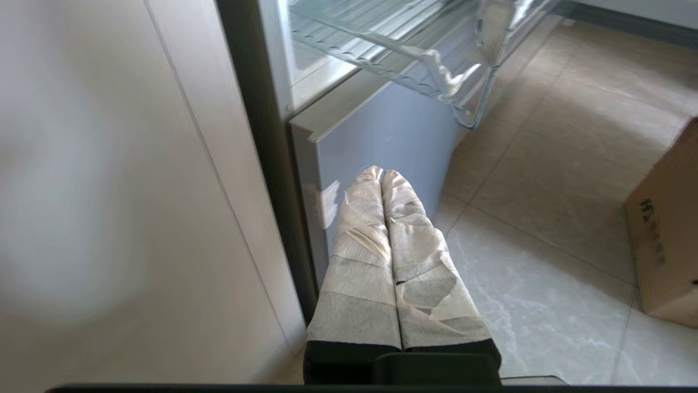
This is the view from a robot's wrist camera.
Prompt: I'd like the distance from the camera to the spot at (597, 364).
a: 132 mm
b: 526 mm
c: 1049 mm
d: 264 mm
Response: c

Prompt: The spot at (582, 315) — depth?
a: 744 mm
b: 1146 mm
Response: b

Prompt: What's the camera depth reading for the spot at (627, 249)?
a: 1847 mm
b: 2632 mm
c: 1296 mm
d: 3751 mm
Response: c

